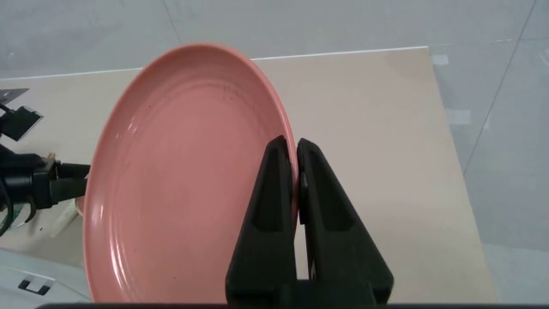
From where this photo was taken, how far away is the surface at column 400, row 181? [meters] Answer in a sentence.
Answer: In this image, the depth of the surface at column 400, row 181 is roughly 0.372 meters.
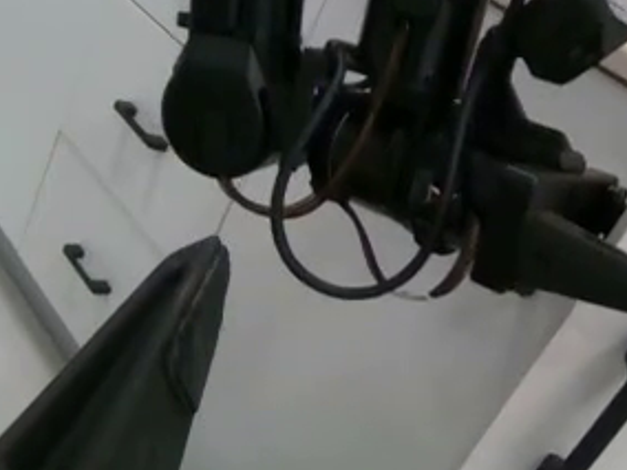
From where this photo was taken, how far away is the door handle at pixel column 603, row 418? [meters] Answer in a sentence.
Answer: In this image, the depth of the door handle at pixel column 603, row 418 is roughly 0.480 meters.
